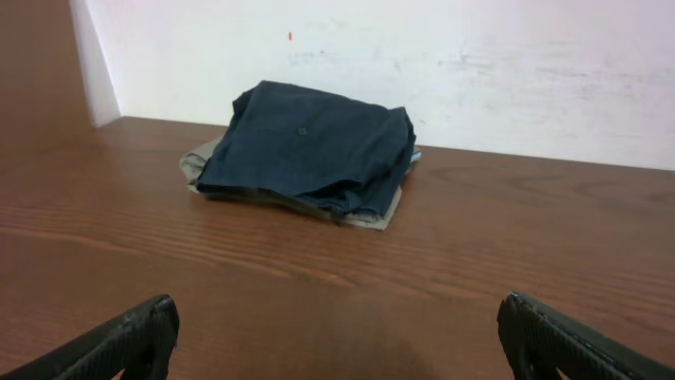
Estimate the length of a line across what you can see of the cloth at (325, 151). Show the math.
Actual size ≈ 25.3 cm
Edge pixels: (225, 135), (409, 166)
Apparent size = sqrt((409 - 225)^2 + (166 - 135)^2) = 187 px
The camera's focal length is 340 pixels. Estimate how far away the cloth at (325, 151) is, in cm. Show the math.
Depth = focal length * actual size / apparent size = 340 * 25.3 / 187 = 46.0 cm
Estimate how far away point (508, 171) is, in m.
0.536
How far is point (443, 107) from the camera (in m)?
0.569
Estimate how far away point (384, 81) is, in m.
0.564
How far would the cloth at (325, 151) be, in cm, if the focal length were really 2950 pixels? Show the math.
Depth = focal length * actual size / apparent size = 2950 * 25.3 / 187 = 399.1 cm
